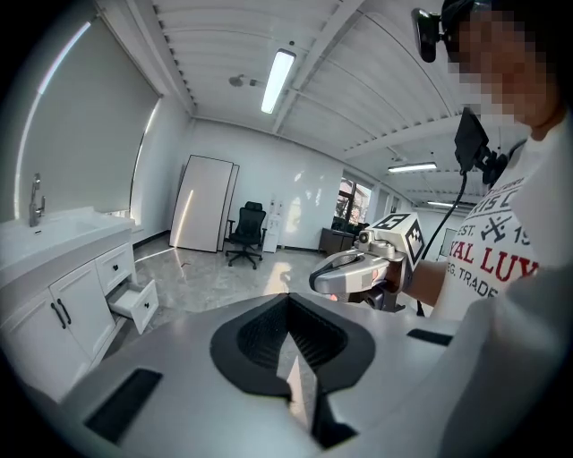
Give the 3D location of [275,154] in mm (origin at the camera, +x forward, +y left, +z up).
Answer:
(3021, 287, 1793)

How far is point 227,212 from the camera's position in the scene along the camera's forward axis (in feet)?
8.45

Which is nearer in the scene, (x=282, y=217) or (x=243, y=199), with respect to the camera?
(x=243, y=199)

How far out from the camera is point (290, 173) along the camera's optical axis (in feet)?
10.49

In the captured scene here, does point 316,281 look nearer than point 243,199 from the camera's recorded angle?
Yes

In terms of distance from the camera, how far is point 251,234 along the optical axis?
2.58 metres

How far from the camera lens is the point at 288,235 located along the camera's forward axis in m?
3.41

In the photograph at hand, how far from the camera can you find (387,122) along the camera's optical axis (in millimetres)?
1749

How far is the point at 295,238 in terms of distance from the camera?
348.7cm

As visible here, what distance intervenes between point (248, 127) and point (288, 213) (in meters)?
2.29

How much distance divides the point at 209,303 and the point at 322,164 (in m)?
3.83

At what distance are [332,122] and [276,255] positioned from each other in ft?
10.27

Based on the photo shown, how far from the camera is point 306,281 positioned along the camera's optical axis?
2130mm

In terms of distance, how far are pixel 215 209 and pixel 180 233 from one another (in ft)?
2.61

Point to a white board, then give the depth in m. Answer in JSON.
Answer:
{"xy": [203, 203], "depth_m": 2.322}

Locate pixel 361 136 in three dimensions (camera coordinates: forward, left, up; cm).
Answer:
(245.1, -164.9, 205.3)

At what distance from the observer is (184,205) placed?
218.1 cm

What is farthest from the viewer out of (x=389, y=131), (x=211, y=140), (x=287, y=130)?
(x=287, y=130)
